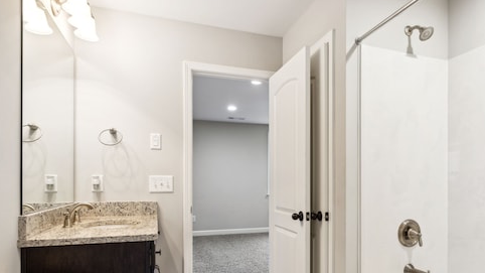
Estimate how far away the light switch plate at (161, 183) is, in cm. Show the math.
Opposite edges: (148, 184), (173, 184)
Real size ~ 19.7 cm
Size in pixels = 173 - 148 = 25 px
Focal length ~ 320 px
Distance from the camera = focal length * real size / size in pixels = 320 * 19.7 / 25 = 252.2 cm
